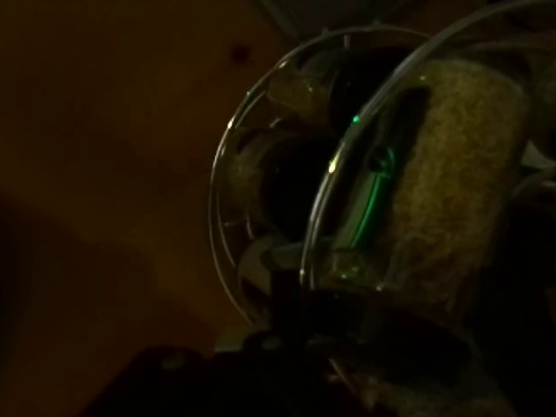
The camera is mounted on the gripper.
The spot at <418, 313> and the spot at <448, 6>: how much farther off is the second one?
A: 375 mm B: 201 mm C: 107 mm
B
Work out how far the spot at <159, 55> is from the camera's viewpoint.
A: 159 mm B: 326 mm C: 667 mm
B
Between the spot at <418, 313> and the spot at <223, 173>, what's the distance?
A: 106 mm B: 190 mm
B
